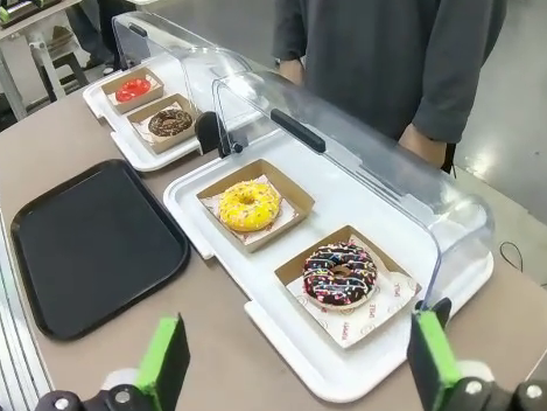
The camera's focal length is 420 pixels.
nearer item, pixel (190, 406) vs pixel (97, 272): Pixel (190, 406).
estimated 3D distance, the black tray at (95, 245) to the yellow-glazed donut at (249, 206): 267 millimeters.
depth margin the black tray at (95, 245) over pixel (385, 392): 212 millimeters.
camera-nearest of pixel (167, 27) and the yellow-glazed donut at (249, 206): The yellow-glazed donut at (249, 206).
measured depth of pixel (247, 209): 600 millimeters.
spatial distance pixel (304, 104) to pixel (247, 209): 174 millimeters.
